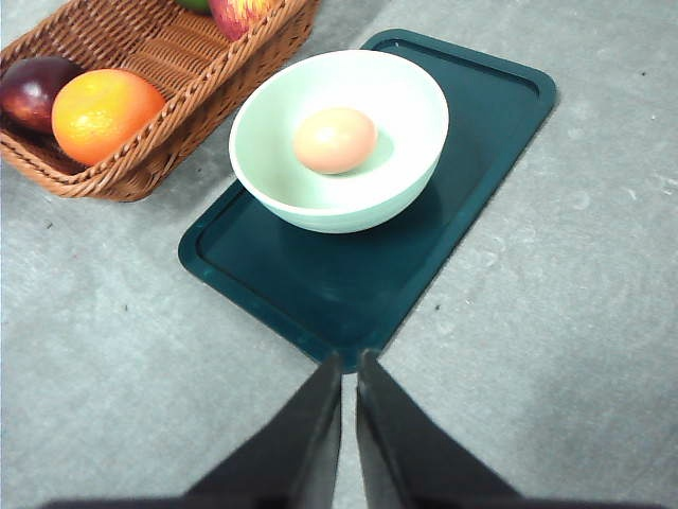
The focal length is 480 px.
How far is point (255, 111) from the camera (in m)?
0.312
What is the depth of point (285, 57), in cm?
41.6
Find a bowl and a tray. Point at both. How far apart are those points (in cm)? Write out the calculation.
Bowl: at (318, 199), depth ≈ 32.5 cm
Tray: at (466, 159), depth ≈ 33.6 cm
Difference in the image plane ≈ 10.7 cm
Depth difference = 33.6 − 32.5 = 1.1 cm
Total distance = √(difference in the image plane² + depth difference²) = √(10.7² + 1.1²) = 10.8 cm
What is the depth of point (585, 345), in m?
0.265
